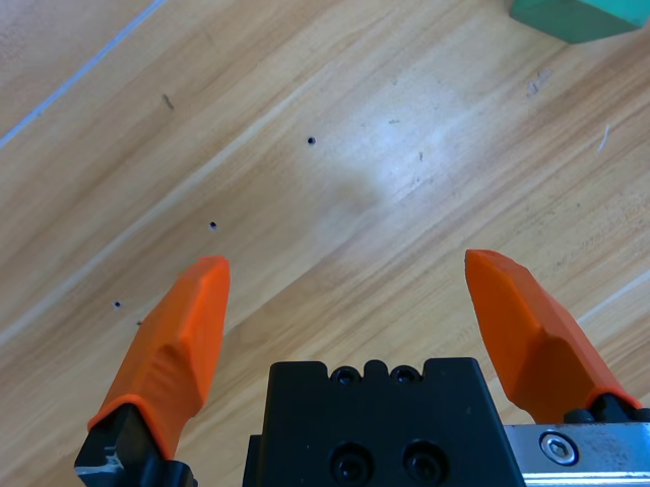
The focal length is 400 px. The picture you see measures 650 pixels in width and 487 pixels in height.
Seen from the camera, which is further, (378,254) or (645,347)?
(645,347)

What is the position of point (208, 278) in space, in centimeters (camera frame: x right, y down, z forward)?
(-3.3, 0.9, 11.6)

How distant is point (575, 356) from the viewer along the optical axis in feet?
0.289

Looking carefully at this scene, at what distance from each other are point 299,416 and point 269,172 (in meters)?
0.153

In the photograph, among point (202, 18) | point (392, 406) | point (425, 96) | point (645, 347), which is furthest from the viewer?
point (645, 347)

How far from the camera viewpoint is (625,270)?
0.250m

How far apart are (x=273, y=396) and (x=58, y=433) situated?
0.237m

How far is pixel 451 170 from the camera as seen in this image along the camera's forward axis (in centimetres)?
21.7

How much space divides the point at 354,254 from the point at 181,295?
13.0 centimetres

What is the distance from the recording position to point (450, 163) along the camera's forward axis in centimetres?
21.5

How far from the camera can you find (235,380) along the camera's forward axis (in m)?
0.241

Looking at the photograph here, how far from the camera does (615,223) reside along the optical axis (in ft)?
0.784

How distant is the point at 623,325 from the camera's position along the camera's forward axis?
263mm

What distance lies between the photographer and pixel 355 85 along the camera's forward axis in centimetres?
19.8

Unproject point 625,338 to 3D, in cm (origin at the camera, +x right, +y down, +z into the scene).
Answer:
(20.3, 6.2, 26.7)

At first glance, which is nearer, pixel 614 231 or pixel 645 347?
pixel 614 231

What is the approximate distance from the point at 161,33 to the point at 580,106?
21.6 cm
